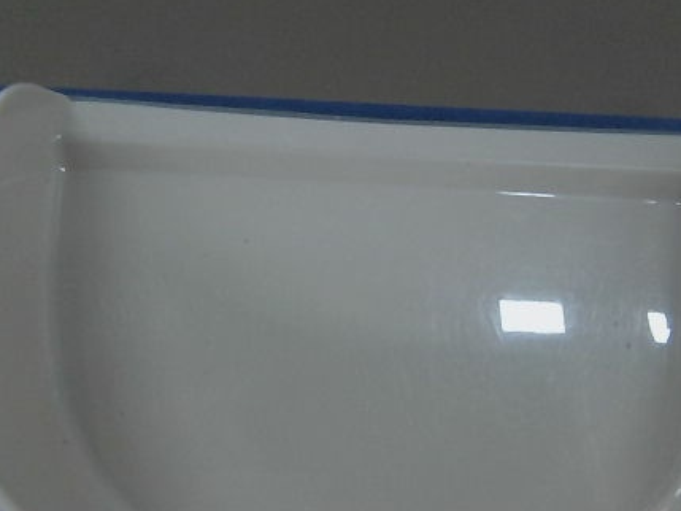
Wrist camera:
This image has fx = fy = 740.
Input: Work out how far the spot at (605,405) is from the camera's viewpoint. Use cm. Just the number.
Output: 22.1
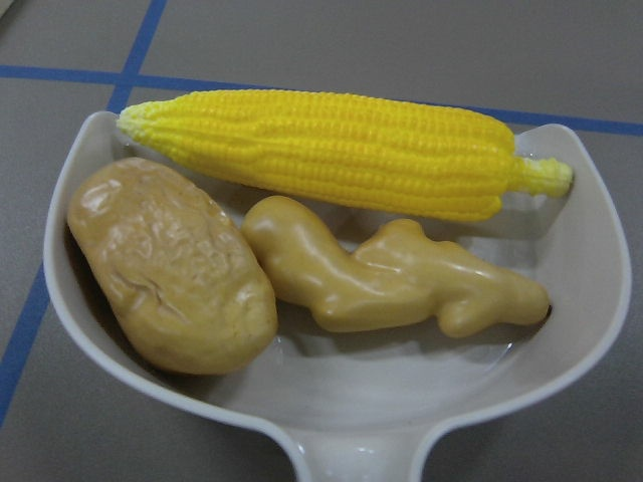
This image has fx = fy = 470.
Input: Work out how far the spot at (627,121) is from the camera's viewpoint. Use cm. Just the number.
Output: 27.7
